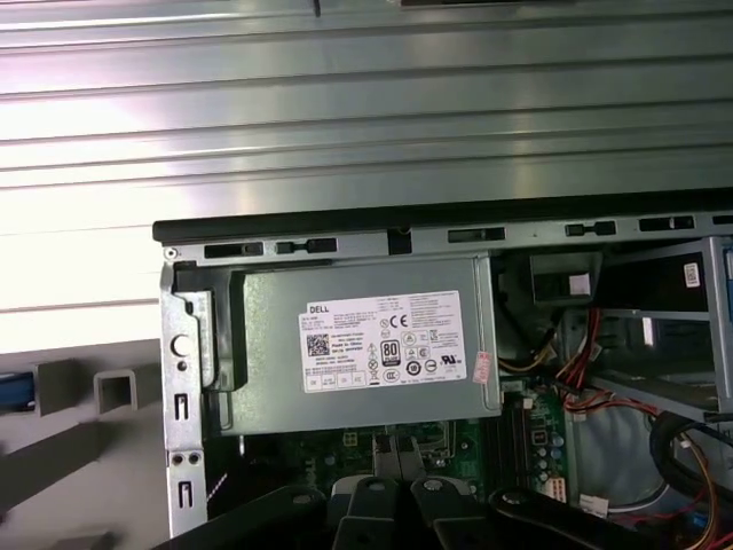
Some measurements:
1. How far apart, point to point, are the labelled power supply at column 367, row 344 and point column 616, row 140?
approx. 317 millimetres
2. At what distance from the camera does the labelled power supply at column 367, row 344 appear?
approx. 216 millimetres
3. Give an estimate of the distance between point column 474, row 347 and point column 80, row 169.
approx. 356 millimetres
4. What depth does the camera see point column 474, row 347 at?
approx. 217 millimetres
